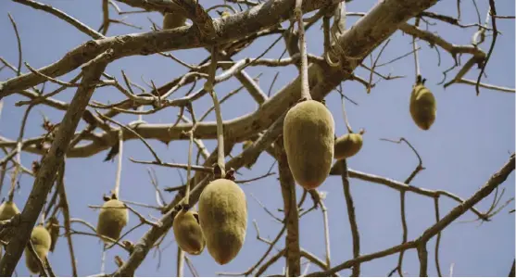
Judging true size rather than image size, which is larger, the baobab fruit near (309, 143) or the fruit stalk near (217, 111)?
The fruit stalk

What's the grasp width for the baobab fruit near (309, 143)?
Around 0.3 feet

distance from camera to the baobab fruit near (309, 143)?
Around 5.6 feet

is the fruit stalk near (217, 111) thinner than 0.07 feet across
Yes

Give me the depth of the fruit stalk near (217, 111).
Around 6.6 feet

